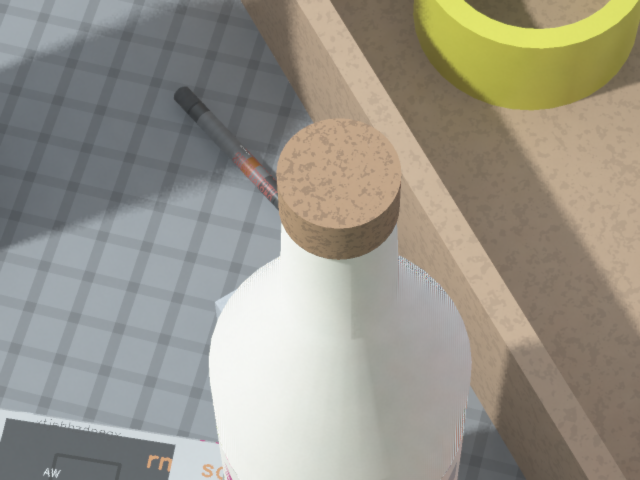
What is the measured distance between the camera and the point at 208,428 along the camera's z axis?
31.40 inches

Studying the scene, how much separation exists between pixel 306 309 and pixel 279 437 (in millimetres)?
55

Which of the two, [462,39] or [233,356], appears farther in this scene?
[462,39]

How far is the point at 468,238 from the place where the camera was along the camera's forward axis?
74.8 cm

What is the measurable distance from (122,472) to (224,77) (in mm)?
218

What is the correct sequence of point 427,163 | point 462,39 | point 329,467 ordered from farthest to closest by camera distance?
point 462,39 → point 427,163 → point 329,467

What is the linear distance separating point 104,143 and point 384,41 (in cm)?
12.3

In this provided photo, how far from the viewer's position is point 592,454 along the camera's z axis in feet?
2.33

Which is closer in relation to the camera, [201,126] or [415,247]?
[415,247]

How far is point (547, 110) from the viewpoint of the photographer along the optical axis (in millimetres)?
854

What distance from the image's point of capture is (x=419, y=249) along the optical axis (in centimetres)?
78.5

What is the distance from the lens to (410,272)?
58.0 cm

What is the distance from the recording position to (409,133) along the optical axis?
0.77 metres

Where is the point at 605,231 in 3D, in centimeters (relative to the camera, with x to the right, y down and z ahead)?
(11.3, -0.3, 82.9)

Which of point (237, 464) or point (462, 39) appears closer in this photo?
point (237, 464)

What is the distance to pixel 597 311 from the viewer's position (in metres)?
0.81

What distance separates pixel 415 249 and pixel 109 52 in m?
0.17

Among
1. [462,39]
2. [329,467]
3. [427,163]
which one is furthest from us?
[462,39]

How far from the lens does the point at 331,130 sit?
510mm

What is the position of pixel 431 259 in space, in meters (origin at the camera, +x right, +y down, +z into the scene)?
(0.041, 0.007, 0.775)

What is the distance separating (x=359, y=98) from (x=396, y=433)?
0.719 ft

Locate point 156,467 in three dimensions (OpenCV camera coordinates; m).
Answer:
(-0.055, 0.076, 0.707)

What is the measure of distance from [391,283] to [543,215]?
29.9 centimetres
